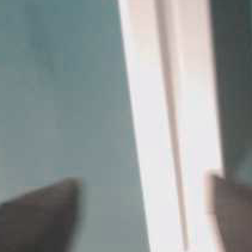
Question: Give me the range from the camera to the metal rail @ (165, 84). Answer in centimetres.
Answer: about 26.1 centimetres

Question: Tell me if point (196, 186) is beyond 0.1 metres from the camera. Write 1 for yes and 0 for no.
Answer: 1

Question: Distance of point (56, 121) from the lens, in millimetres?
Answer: about 323 millimetres

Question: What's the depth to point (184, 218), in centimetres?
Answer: about 28.1 centimetres

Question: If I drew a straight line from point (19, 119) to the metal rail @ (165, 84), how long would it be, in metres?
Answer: about 0.084 metres

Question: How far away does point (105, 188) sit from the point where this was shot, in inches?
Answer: about 13.1 inches

